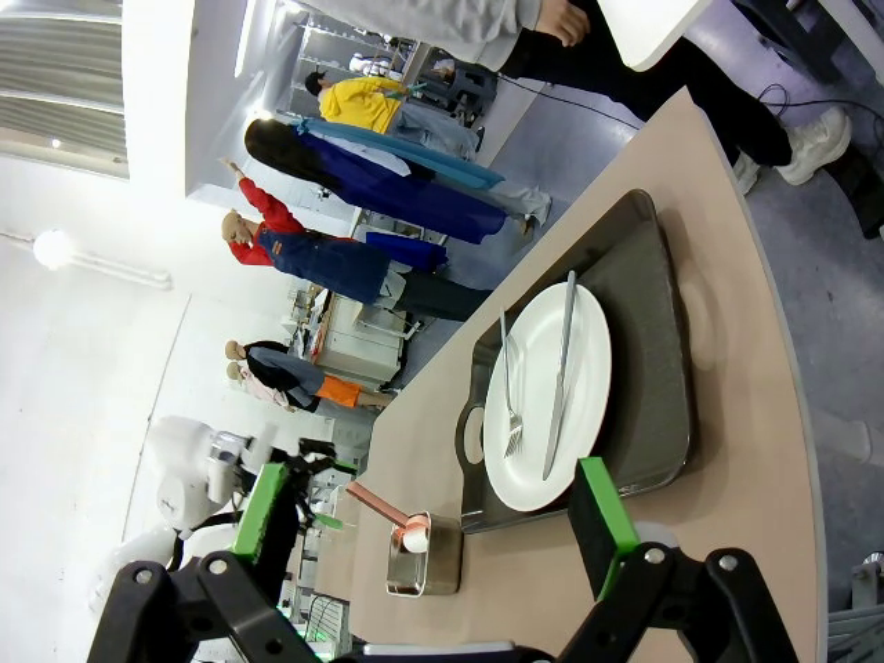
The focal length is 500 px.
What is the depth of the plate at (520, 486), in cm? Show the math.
True span ≈ 21.8 cm
Edge pixels: (524, 510), (563, 316)
Span in the image = √((563 - 524)² + (510 - 316)²) = 198 px
Distance from the camera = focal length × true span / span in the image = 500 × 21.8 / 198 = 55.1 cm
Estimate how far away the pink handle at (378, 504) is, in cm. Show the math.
True span ≈ 10.3 cm
Edge pixels: (348, 485), (405, 522)
Span in the image = √((405 - 348)² + (522 - 485)²) = 68 px
Distance from the camera = focal length × true span / span in the image = 500 × 10.3 / 68 = 75.7 cm
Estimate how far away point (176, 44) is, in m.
2.70
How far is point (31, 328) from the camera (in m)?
4.43
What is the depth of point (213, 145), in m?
4.33
